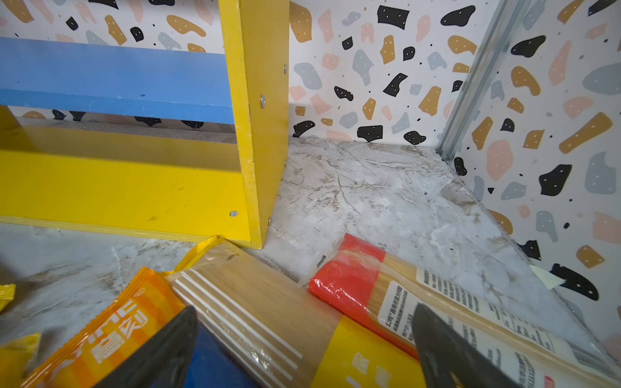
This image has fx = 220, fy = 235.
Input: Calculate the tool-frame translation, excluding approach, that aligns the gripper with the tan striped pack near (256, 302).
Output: Left by 3.5 cm; down by 5.2 cm
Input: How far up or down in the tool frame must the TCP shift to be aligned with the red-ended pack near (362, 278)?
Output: Down by 5.1 cm
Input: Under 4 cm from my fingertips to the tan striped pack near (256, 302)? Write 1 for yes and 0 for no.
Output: 0
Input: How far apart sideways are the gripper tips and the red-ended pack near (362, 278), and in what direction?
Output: Right by 4.8 cm
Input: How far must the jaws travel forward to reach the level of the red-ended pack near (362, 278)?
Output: About 6.6 cm
